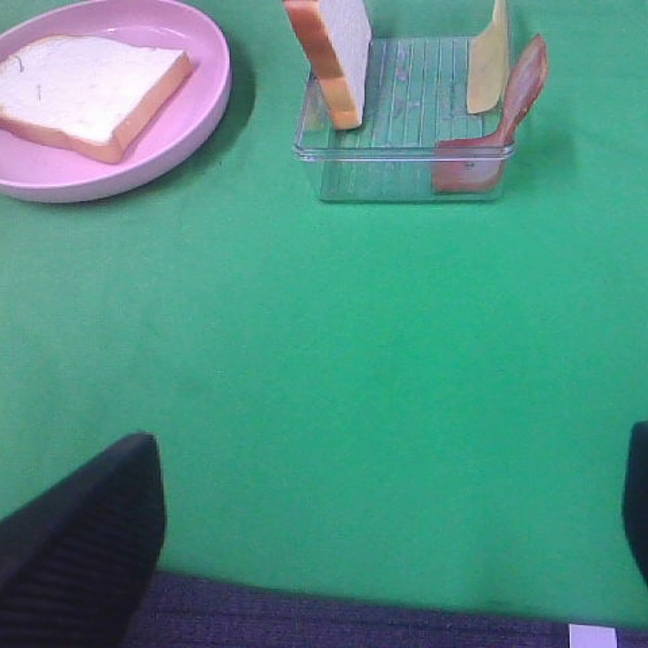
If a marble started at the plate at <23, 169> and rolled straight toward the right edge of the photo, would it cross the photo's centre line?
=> yes
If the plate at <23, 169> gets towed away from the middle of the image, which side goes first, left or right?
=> left
